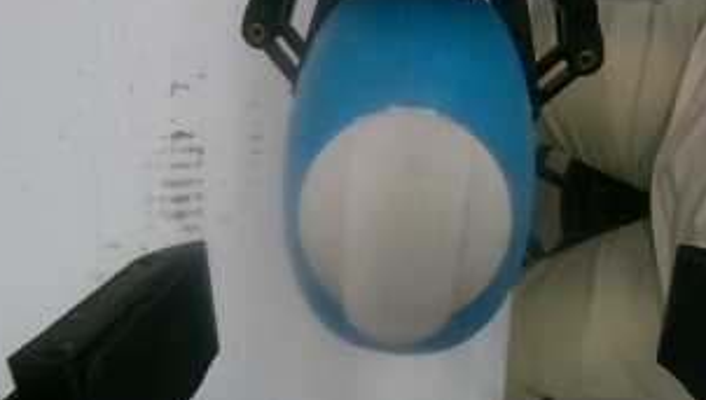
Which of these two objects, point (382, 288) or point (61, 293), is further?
point (61, 293)

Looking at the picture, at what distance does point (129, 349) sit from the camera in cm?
6.9

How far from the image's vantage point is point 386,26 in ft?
0.345

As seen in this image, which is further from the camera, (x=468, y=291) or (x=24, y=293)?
(x=24, y=293)

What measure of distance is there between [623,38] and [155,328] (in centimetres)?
50.5

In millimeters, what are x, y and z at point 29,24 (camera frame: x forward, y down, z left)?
(382, -124, 229)

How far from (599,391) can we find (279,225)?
0.357 meters

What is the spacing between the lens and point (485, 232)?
0.088 metres

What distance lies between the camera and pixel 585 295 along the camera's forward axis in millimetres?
479

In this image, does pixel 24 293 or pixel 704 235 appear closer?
pixel 24 293

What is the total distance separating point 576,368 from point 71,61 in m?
0.501

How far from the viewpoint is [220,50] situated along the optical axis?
14.59 inches

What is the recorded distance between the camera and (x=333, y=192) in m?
0.090

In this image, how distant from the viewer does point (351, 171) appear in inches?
3.49

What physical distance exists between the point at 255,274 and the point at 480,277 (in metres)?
0.301

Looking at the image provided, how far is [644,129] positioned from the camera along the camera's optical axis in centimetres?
46.7

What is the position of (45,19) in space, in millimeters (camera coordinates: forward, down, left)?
(381, -127, 217)
